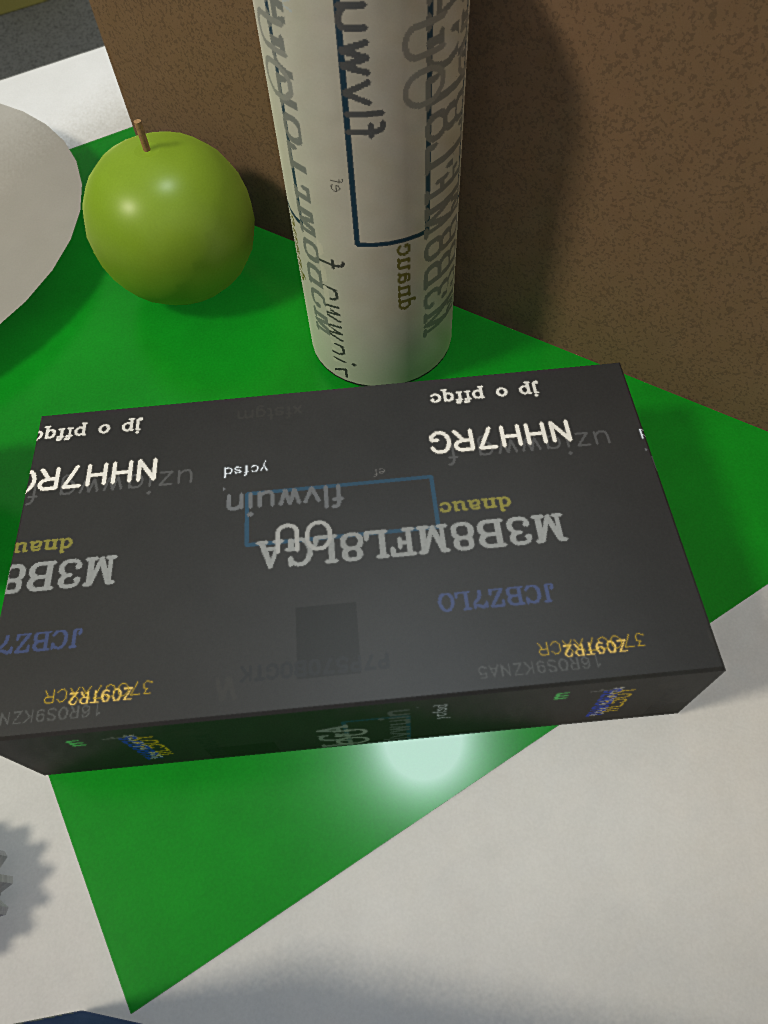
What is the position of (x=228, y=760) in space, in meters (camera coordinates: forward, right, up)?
(0.198, -0.043, -0.069)

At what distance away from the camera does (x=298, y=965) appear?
0.568 ft

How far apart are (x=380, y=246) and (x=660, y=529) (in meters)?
0.11

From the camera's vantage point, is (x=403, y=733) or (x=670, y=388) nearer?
(x=403, y=733)

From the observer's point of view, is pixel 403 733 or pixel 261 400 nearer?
pixel 403 733

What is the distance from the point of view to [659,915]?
175 mm

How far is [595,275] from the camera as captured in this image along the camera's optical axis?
23.8cm

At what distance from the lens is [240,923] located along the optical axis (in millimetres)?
178

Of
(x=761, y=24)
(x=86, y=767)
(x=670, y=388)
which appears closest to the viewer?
(x=761, y=24)

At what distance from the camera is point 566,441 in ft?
0.67

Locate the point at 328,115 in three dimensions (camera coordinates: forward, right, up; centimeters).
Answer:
(17.6, -1.4, 9.7)

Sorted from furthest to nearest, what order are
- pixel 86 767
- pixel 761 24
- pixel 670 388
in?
pixel 670 388 > pixel 86 767 > pixel 761 24

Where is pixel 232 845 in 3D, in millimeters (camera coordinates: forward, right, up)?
(187, -40, -87)

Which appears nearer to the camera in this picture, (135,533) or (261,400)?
(135,533)

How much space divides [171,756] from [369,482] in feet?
0.30

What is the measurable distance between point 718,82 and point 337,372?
14.2 centimetres

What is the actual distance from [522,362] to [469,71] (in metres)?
0.10

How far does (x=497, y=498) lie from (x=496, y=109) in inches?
4.64

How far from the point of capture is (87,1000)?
171 millimetres

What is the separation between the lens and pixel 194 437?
0.21m

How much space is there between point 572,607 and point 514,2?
0.16 metres

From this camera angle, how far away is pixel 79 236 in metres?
0.32

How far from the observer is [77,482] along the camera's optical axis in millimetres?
202
